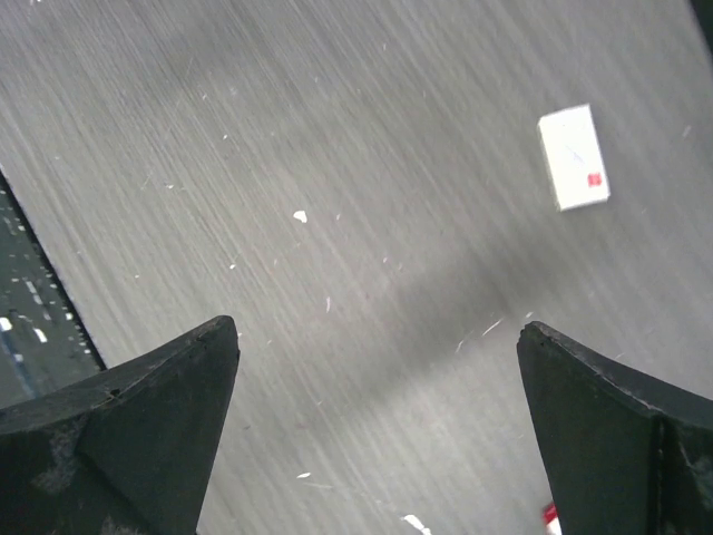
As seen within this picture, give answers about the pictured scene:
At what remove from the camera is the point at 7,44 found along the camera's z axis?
39.9 cm

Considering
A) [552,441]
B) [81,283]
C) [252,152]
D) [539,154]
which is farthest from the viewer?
[81,283]

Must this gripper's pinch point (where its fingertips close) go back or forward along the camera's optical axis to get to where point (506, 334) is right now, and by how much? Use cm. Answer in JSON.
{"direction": "forward", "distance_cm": 16.8}

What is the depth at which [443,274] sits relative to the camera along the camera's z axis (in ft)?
1.068

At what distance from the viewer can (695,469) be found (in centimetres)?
6.3

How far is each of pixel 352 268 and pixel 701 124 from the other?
24.4 centimetres

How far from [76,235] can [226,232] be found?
125mm

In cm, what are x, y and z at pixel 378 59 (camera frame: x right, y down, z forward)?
(1.6, -14.5, 33.6)

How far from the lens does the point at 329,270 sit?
1.125 ft

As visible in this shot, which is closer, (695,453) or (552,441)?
(695,453)

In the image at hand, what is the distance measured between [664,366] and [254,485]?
0.294 meters

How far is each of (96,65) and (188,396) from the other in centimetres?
36.3

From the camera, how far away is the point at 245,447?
35.5 cm

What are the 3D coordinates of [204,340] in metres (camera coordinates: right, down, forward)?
(-0.039, 0.019, 0.126)

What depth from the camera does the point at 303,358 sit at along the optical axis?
346 mm

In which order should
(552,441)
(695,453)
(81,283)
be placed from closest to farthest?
(695,453)
(552,441)
(81,283)

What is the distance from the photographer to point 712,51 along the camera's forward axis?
0.284 metres

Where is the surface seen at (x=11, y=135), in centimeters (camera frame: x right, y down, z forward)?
(-27.3, -10.5, 39.8)

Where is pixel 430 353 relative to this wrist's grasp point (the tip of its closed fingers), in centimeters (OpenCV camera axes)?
(4.5, 3.9, 17.8)

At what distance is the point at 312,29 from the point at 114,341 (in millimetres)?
275

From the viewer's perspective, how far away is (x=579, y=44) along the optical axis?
30.7 centimetres

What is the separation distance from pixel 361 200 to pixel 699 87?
228mm

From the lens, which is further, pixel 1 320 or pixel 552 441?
pixel 1 320

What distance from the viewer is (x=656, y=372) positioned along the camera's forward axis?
0.296 m

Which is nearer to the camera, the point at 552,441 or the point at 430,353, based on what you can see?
the point at 552,441

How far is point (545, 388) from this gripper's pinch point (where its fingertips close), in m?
0.052

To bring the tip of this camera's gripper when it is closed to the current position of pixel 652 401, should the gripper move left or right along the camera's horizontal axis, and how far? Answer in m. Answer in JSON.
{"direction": "right", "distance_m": 0.045}
